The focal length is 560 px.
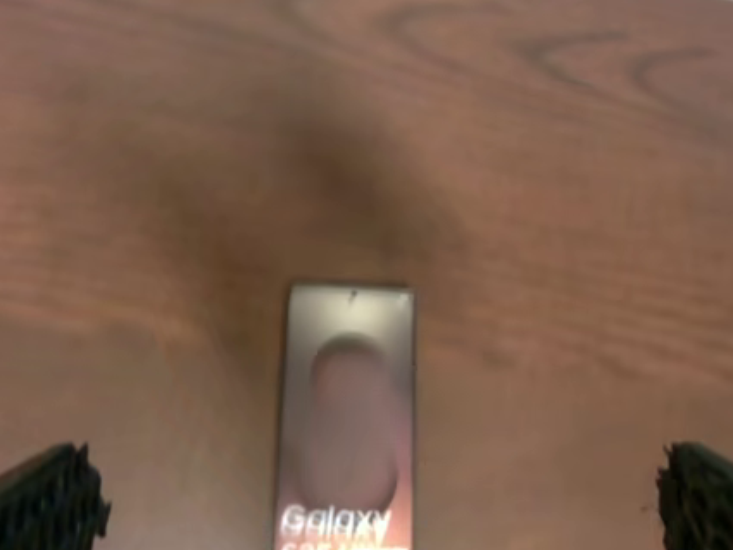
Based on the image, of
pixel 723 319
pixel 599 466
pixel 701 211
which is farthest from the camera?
pixel 701 211

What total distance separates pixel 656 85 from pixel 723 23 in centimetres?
11.1

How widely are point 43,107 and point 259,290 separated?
0.177 m

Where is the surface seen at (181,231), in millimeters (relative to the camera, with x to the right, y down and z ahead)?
(-111, -26, 339)

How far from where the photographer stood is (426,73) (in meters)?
0.408

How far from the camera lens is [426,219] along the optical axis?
37.1 cm

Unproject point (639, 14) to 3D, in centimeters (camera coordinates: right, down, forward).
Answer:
(23.0, -22.0, 46.6)

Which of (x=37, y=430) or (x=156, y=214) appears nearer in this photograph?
(x=37, y=430)

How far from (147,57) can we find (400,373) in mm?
265

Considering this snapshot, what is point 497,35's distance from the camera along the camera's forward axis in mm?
431

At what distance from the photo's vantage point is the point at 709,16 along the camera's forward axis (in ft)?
1.580

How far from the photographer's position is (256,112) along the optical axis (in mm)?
374

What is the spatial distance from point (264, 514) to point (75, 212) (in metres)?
0.205

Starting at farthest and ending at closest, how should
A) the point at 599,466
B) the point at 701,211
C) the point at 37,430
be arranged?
the point at 701,211 → the point at 599,466 → the point at 37,430

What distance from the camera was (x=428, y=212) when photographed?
37.2cm

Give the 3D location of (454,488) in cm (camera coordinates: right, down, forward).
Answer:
(5.1, 12.3, 31.9)

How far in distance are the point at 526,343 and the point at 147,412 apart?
22.9 centimetres

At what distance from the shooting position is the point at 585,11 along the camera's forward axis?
455 mm

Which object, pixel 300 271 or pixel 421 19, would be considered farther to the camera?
pixel 421 19

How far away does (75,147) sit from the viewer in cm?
34.4

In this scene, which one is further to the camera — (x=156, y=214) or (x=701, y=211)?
(x=701, y=211)

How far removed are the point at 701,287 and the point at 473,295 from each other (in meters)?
0.172

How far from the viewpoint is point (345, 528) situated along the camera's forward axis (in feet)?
0.971
